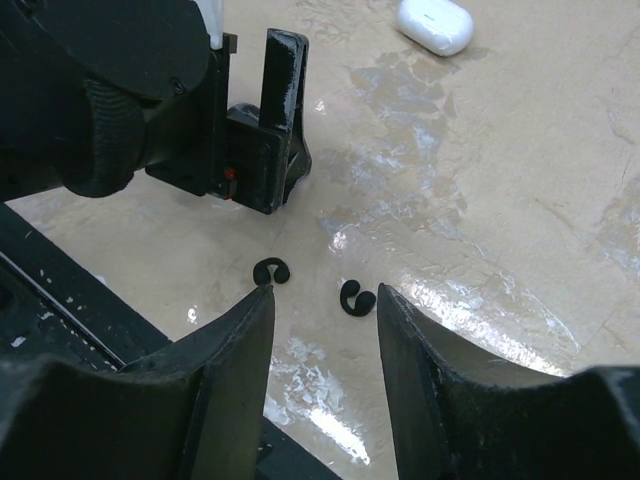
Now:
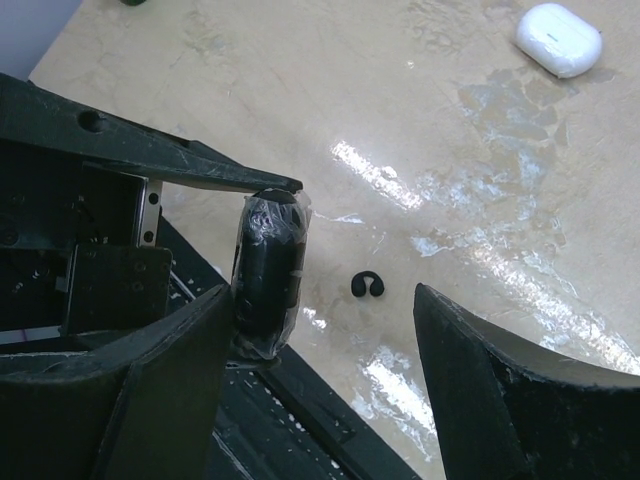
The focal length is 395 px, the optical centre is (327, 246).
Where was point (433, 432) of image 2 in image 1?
[357, 428]
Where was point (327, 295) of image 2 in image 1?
[228, 290]
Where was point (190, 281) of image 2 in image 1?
[69, 299]
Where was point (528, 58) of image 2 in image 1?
[411, 42]
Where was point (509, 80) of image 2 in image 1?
[396, 62]
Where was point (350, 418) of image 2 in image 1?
[265, 431]
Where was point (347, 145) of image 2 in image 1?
hidden
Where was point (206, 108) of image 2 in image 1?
hidden
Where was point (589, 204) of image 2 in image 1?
[483, 168]
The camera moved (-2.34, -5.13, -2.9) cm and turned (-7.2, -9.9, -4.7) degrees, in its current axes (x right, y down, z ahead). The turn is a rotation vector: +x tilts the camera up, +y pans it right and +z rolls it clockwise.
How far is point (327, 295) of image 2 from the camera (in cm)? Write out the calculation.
Match in image 1: (228, 290)
Lens distortion: small
Corrected for the turn = (228, 290) rotated by (7.2, 9.9, 4.7) degrees = (297, 234)
Disparity in y = 234 - 295 = -61 px
Pixels from centre = 234 - 246 = -12 px
Depth = (focal length · move down - pixels from centre · move ahead) / disparity = (395 · (-5.13) - (-12) · (-2.9)) / (-61) = (-2026.35 - 34.8) / (-61) = -2061.15 / (-61) = 33.8 cm
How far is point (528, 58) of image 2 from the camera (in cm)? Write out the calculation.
Match in image 1: (411, 42)
Lens distortion: small
Corrected for the turn = (411, 42) rotated by (7.2, 9.9, 4.7) degrees = (518, -29)
Disparity in y = -29 - 58 = -87 px
Pixels from centre = -29 - 246 = -275 px
Depth = (focal length · move down - pixels from centre · move ahead) / disparity = (395 · (-5.13) - (-275) · (-2.9)) / (-87) = (-2026.35 - 797.5) / (-87) = -2823.85 / (-87) = 32.5 cm
